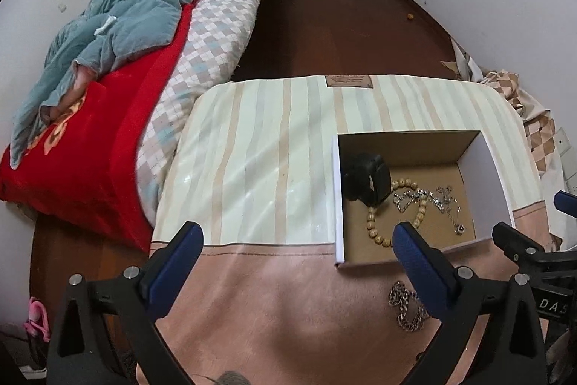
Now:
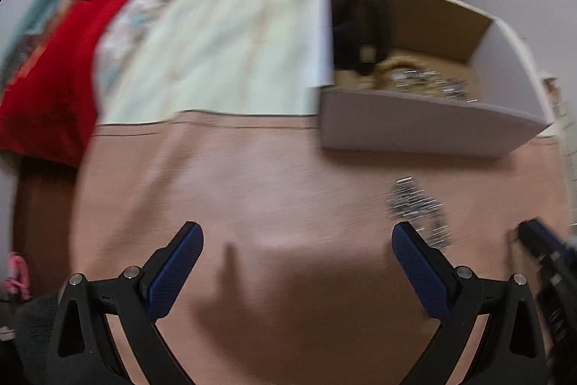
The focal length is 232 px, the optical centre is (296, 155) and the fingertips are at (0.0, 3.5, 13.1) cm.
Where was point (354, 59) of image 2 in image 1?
[361, 189]
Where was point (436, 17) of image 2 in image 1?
[427, 144]
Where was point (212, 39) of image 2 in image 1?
[243, 170]
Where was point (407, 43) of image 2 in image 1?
[405, 162]
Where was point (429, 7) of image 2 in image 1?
[420, 139]
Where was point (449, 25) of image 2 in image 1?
[439, 146]
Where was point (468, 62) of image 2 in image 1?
[457, 163]
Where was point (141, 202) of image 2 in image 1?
[212, 310]
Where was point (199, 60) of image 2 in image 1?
[235, 191]
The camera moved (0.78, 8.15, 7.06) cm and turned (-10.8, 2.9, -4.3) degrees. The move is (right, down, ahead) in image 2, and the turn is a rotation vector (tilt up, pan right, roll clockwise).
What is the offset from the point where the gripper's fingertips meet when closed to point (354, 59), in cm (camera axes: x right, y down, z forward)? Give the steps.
Match in image 1: (361, 189)
Lens distortion: too large to triangulate
Estimated depth ≈ 17.5 cm
Right of the camera ≈ 4.8 cm
Down from the camera ≈ -7.9 cm
From the fingertips = (right, down, depth) - fingertips = (4.8, -7.9, 17.5) - (0.0, 3.5, 13.1) = (4.8, -11.4, 4.4) cm
Between the fingers? no
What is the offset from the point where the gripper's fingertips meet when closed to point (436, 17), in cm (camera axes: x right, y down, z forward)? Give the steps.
Match in image 1: (427, 144)
Lens distortion: too large to triangulate
Estimated depth ≈ 15.5 cm
Right of the camera ≈ 12.8 cm
Down from the camera ≈ -12.6 cm
From the fingertips = (right, down, depth) - fingertips = (12.8, -12.6, 15.5) - (0.0, 3.5, 13.1) = (12.8, -16.1, 2.4) cm
Between the fingers? no
